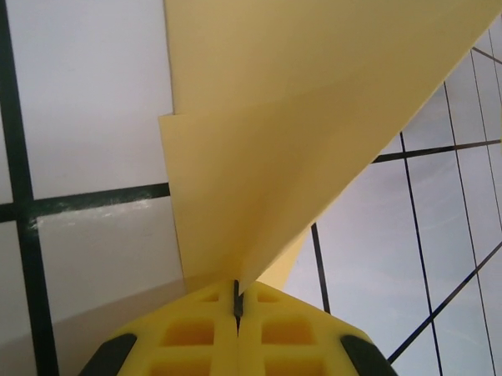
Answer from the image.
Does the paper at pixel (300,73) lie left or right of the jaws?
right

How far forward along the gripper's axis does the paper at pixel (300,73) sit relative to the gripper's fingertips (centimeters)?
5.1 cm

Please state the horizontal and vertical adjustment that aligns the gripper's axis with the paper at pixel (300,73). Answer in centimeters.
right: 2.2 cm / up: 5.4 cm

